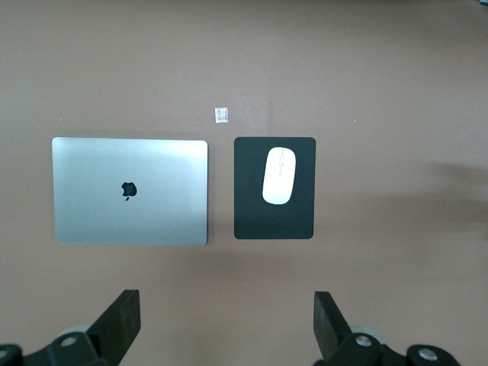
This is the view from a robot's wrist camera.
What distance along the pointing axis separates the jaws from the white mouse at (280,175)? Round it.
43 cm

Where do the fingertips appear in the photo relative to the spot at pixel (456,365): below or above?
above

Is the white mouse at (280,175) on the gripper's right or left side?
right

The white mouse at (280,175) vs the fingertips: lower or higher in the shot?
higher

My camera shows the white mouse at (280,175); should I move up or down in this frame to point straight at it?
up

